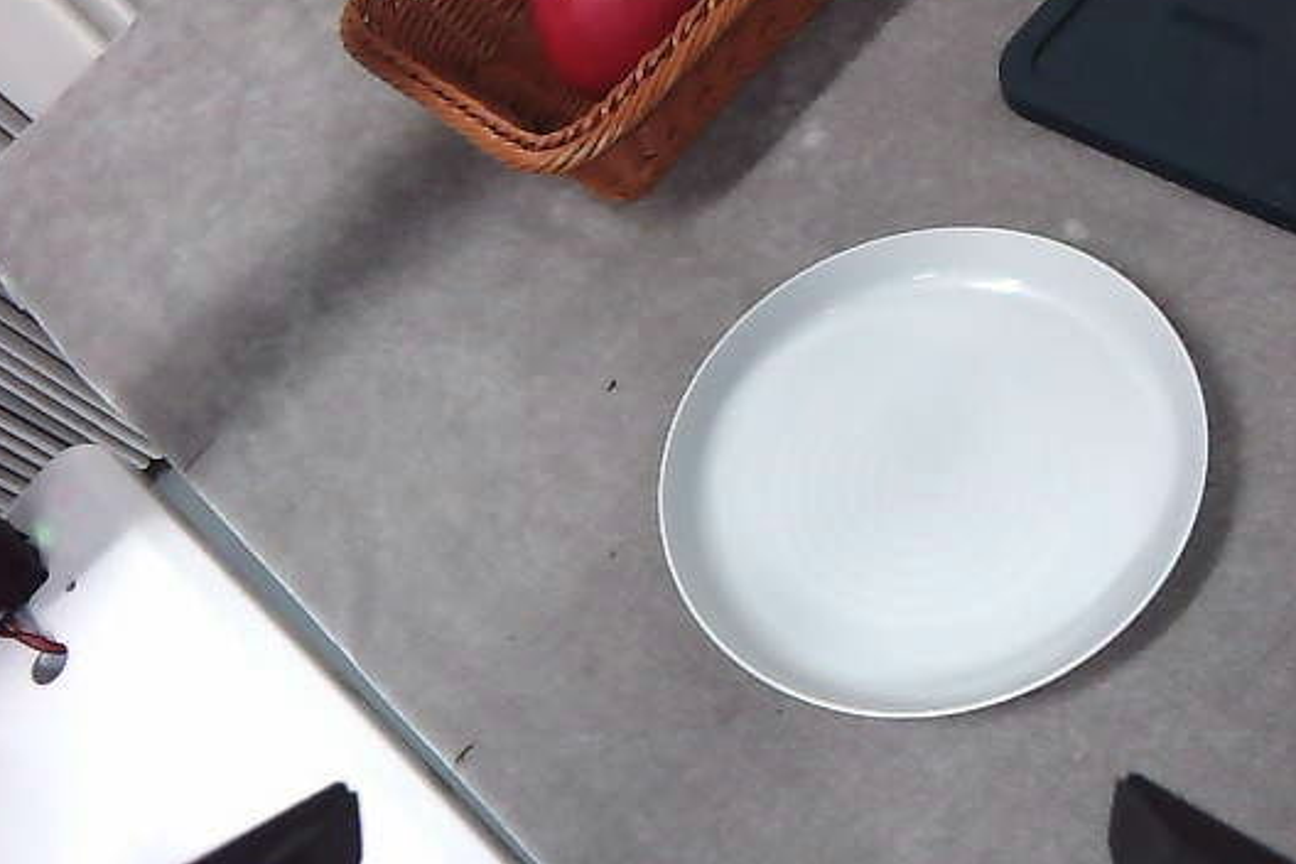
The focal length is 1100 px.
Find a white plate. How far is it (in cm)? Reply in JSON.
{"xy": [938, 455], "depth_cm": 39.0}
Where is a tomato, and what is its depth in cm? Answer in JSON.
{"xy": [600, 13], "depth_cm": 44.6}
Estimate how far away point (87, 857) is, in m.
0.449
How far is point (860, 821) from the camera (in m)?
0.350
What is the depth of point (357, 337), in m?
0.519
